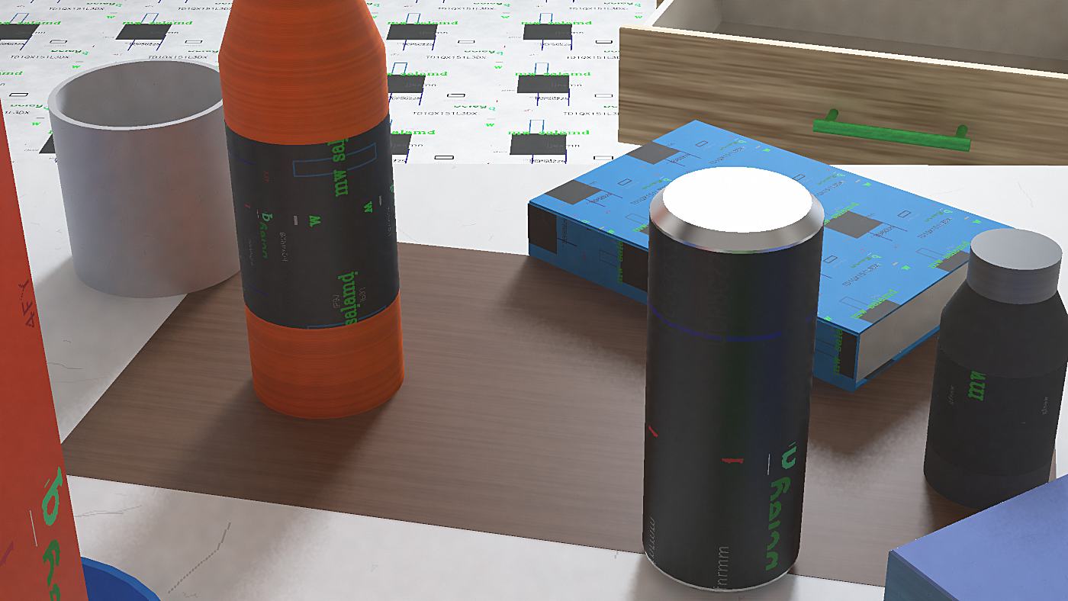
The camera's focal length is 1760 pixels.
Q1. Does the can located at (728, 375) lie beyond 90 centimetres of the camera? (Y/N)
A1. N

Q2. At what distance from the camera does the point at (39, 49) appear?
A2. 322.6 centimetres

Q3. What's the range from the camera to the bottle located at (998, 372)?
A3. 59.0 centimetres

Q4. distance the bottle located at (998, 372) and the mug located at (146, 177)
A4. 35.6 centimetres

